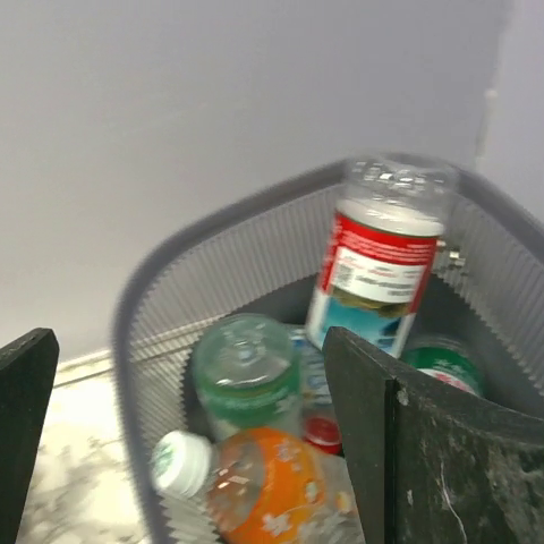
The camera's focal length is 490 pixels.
To move the view from the white cap located at column 184, row 450 over to the bottle located at column 394, row 204, should the frame pan right or left?
right
To stack the bottle located at column 394, row 204 on top of the white cap located at column 184, row 450, which way across the picture must the bottle located at column 394, row 204 be moved, right or left?
left
Reading the image line by line, starting at the top like a page of text, which of the white cap located at column 184, row 450 or the bottle located at column 394, row 204 comes later?
the white cap
